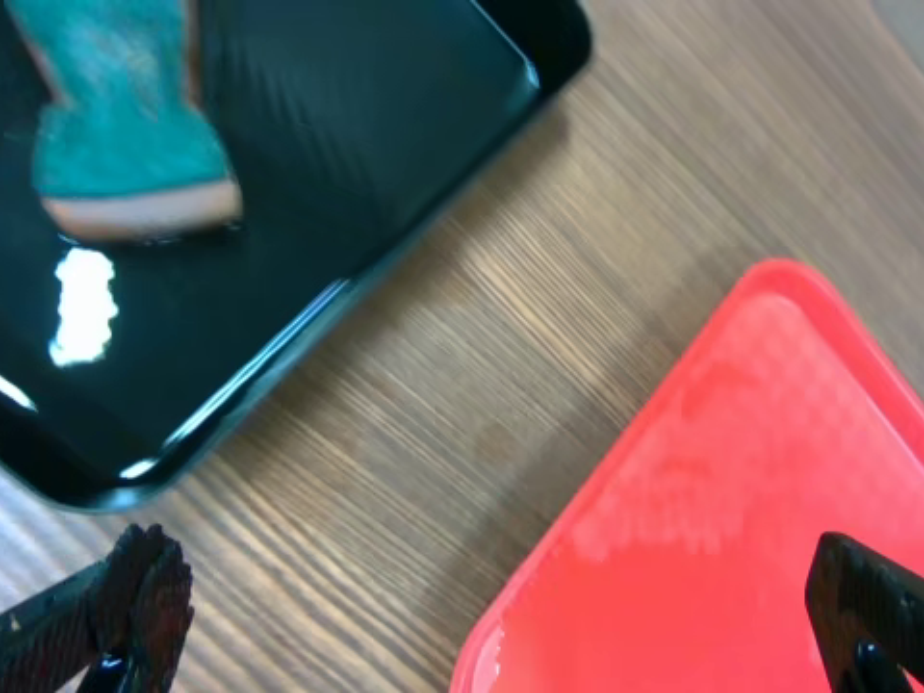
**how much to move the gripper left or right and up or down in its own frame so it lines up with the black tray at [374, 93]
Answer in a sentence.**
The sideways and vertical offset from the gripper's axis to the black tray at [374, 93] is 5.2 centimeters to the left and 5.3 centimeters up.

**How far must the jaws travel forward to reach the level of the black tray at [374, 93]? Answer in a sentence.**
In the pointing direction, the distance still to close between the jaws and the black tray at [374, 93] is 21.6 centimeters.

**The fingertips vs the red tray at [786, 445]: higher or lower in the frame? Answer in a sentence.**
In the frame, the fingertips appear lower than the red tray at [786, 445].

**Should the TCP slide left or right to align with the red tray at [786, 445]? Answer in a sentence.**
The lateral correction needed for the red tray at [786, 445] is to the right.

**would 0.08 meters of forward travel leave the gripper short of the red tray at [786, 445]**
yes

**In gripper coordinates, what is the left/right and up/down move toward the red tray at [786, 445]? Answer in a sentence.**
The in-plane displacement from the gripper axis to the red tray at [786, 445] amounts to 15.0 centimeters to the right and 11.4 centimeters down.

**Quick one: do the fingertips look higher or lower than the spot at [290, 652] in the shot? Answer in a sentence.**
The fingertips are higher in the shot.

